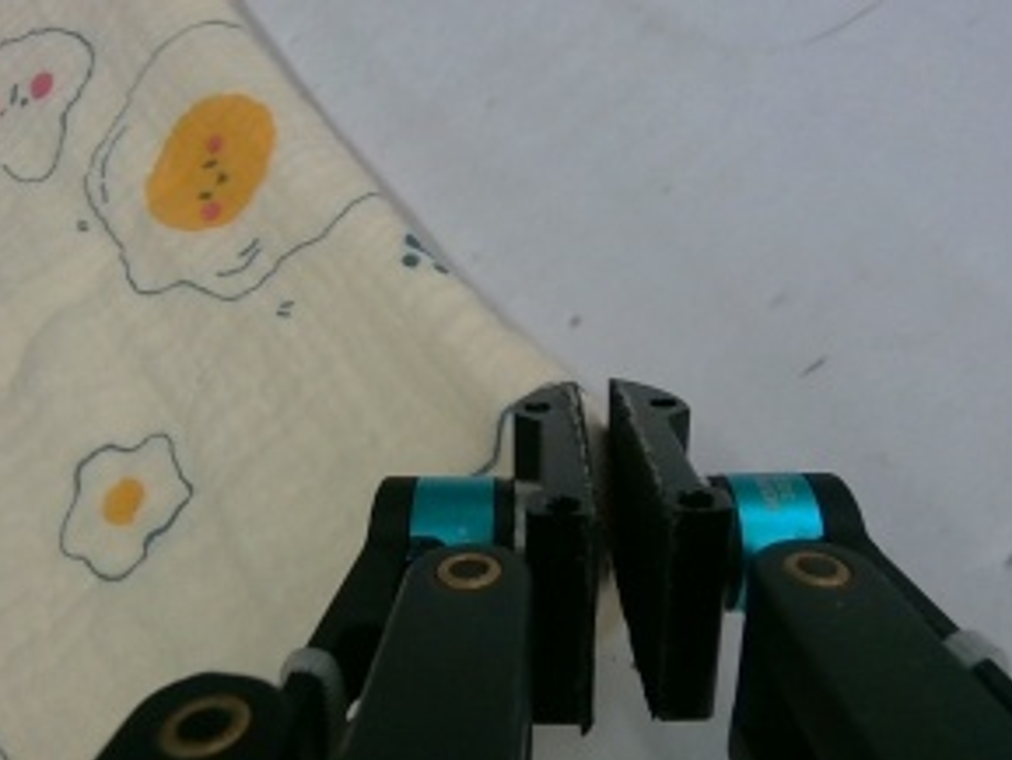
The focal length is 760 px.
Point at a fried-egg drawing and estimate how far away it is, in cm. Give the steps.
Location: (131, 488)
Edges: (73, 559), (169, 439)
Size in pixels = sqrt((169 - 73)^2 + (559 - 439)^2) = 154 px
Actual size: about 2.9 cm
Distance from the camera = focal length * actual size / size in pixels = 760 * 2.9 / 154 = 14.3 cm
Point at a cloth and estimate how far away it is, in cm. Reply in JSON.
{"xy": [131, 334], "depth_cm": 17.1}
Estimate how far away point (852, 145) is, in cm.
15.0
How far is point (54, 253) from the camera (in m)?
0.19
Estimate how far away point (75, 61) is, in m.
0.21
